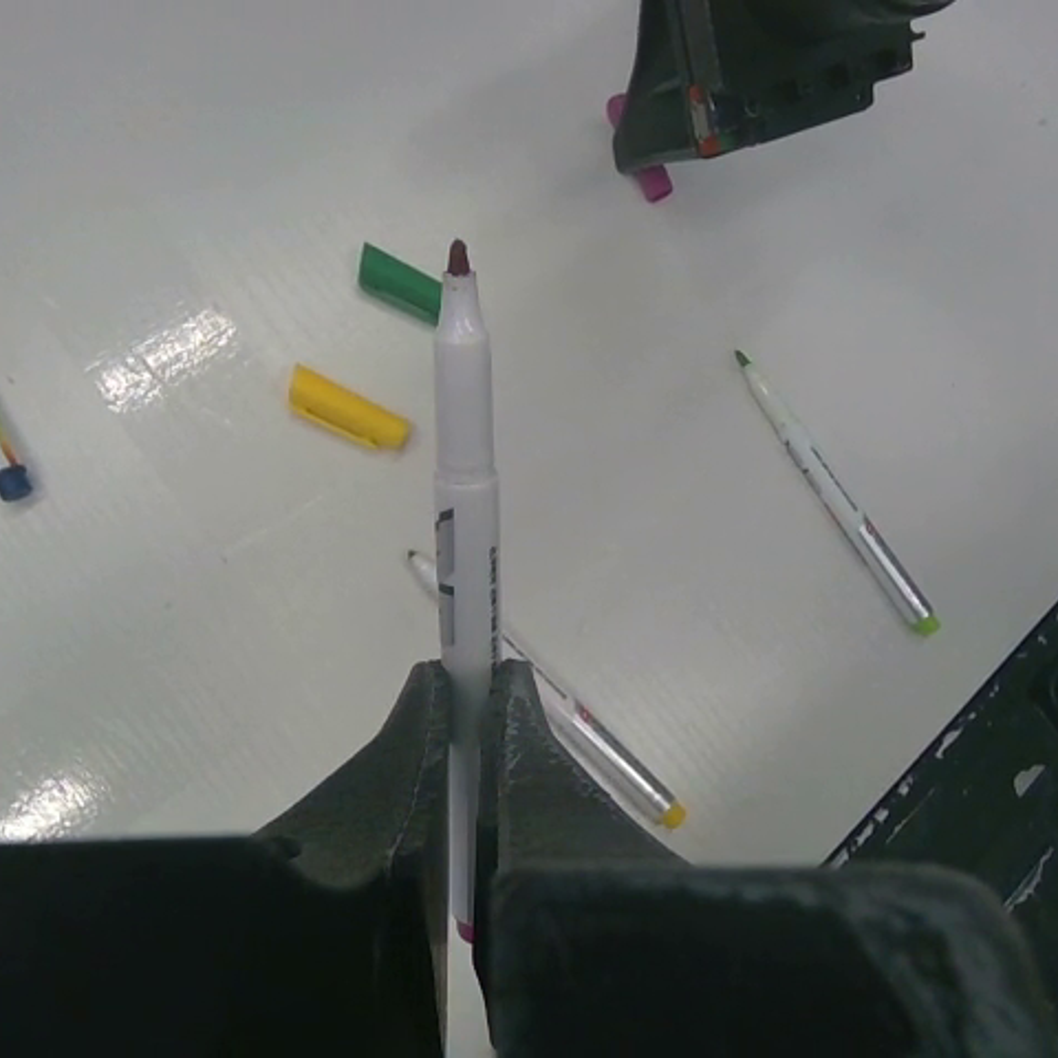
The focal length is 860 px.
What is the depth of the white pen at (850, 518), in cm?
33.9
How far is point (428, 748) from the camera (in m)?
0.10
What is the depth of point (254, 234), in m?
0.29
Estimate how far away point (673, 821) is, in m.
0.29
